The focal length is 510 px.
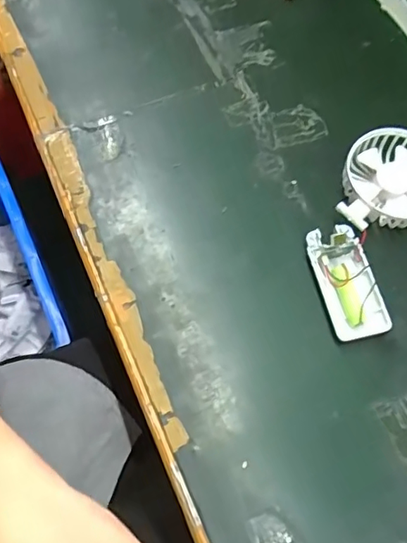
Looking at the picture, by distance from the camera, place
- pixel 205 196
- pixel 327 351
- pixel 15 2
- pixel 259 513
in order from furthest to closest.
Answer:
pixel 15 2
pixel 205 196
pixel 327 351
pixel 259 513

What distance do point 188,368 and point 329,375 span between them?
111 millimetres

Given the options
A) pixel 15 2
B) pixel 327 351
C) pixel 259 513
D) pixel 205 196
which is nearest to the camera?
pixel 259 513

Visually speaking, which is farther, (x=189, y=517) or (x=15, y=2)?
(x=15, y=2)

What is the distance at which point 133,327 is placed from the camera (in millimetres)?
420

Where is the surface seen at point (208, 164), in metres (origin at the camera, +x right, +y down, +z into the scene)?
(0.005, -0.101, 0.480)

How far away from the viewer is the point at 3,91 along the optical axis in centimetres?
97.8

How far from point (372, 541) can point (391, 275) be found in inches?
7.95

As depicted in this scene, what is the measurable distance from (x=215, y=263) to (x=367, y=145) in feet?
0.592

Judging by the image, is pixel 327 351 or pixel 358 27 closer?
pixel 327 351

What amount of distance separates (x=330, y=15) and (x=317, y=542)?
0.508 metres

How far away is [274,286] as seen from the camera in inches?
17.01

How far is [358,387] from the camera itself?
409mm

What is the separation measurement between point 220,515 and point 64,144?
340 mm

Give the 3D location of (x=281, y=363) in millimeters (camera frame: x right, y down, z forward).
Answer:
(62, 72, 413)

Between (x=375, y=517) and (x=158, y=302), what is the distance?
22.3 centimetres

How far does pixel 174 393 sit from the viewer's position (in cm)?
40.3

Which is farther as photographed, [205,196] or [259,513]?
[205,196]

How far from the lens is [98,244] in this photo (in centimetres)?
44.7

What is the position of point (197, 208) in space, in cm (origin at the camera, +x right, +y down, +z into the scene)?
(-0.5, -5.7, 46.1)

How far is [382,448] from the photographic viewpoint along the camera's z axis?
1.292ft

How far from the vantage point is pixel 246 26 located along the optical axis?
0.539 meters

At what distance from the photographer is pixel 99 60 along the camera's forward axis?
1.674 ft
